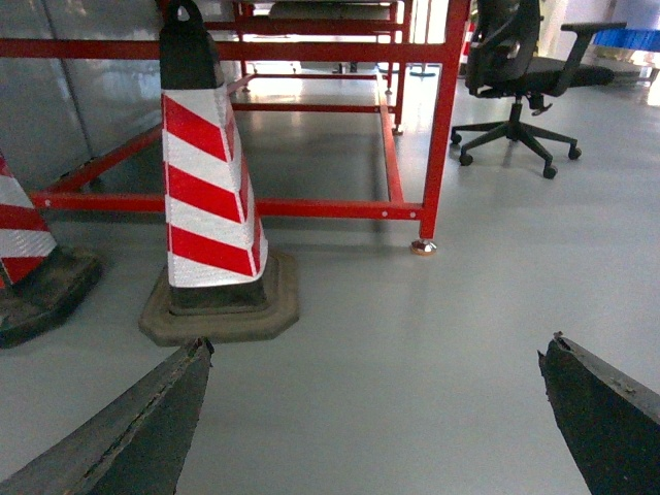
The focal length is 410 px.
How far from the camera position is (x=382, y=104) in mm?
2364

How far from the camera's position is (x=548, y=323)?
0.980m

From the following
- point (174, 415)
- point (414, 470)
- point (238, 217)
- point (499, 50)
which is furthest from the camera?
point (499, 50)

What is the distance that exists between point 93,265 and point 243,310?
1.514 ft

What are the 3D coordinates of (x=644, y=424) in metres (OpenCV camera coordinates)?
(0.051, 0.028, 0.068)

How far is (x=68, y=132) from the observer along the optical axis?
1.560m

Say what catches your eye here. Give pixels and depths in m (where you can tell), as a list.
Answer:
- grey floor [433,341]
- office chair [521,77]: 1.690 m

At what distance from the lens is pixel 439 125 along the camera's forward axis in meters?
1.050

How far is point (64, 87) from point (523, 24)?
5.794 ft

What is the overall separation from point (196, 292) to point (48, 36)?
1.199m

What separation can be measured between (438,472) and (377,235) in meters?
0.787

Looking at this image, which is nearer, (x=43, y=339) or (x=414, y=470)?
(x=414, y=470)

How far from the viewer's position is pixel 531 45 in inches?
64.10

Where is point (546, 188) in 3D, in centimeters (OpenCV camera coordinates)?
(87.6, -28.6, 170.5)

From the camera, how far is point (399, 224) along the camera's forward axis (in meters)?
1.414

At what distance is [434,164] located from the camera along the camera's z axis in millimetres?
1105

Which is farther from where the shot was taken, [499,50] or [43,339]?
[499,50]

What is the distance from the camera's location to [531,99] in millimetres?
1887
